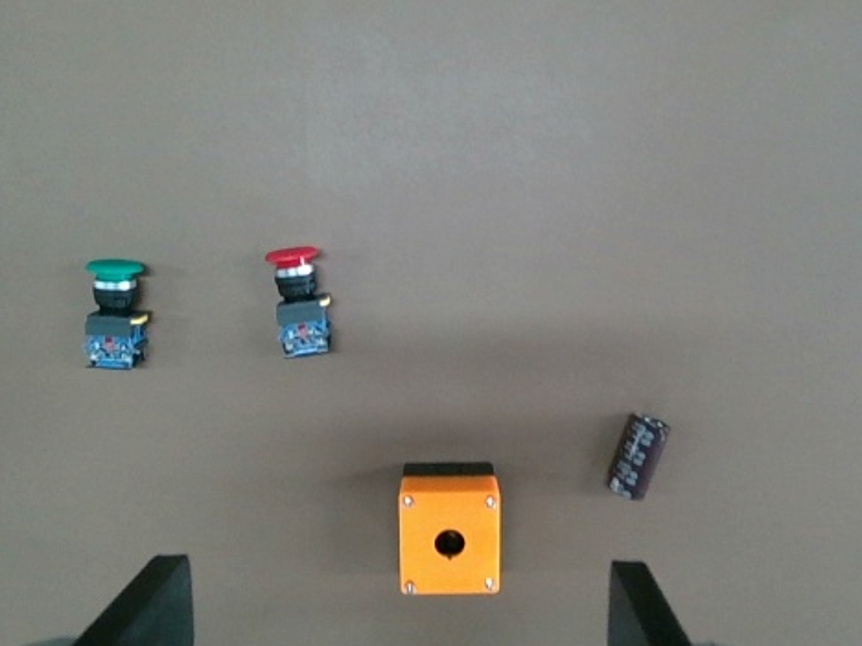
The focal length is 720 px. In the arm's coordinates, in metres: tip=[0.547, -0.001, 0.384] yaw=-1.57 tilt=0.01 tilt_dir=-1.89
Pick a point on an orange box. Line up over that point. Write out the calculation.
Orange box: pixel (446, 501)
Going straight down, the gripper lands at: (429, 336)
Offset right in the image ≈ 0.011 m
Offset up in the image ≈ -0.110 m
Image right, in the arm's axes = (cos(yaw), sin(yaw)) = (cos(-1.57), sin(-1.57)) = (0.001, -1.000)
Image up, in the arm's axes = (-sin(yaw), cos(yaw)) = (1.000, 0.001)
Move = offset right * image right + offset up * image up = 0.011 * (0.001, -1.000) + (-0.110) * (1.000, 0.001) = (-0.110, -0.011) m
New position = tip + move = (0.547, -0.001) + (-0.110, -0.011) = (0.437, -0.012) m
Length of the move = sqrt((-0.110)^2 + (-0.011)^2) = 0.111 m
Lined up to begin with (within 0.02 m)? 0.111 >= 0.02, so no
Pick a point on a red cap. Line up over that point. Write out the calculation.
Red cap: pixel (295, 256)
Going straight down, the gripper lands at: (429, 336)
Offset right in the image ≈ -0.093 m
Offset up in the image ≈ 0.064 m
Image right, in the arm's axes = (cos(yaw), sin(yaw)) = (cos(-1.57), sin(-1.57)) = (0.001, -1.000)
Image up, in the arm's axes = (-sin(yaw), cos(yaw)) = (1.000, 0.001)
Move = offset right * image right + offset up * image up = -0.093 * (0.001, -1.000) + 0.064 * (1.000, 0.001) = (0.064, 0.093) m
New position = tip + move = (0.547, -0.001) + (0.064, 0.093) = (0.611, 0.092) m
Length of the move = sqrt(0.064^2 + 0.093^2) = 0.113 m
Lined up to begin with (within 0.02 m)? 0.113 >= 0.02, so no
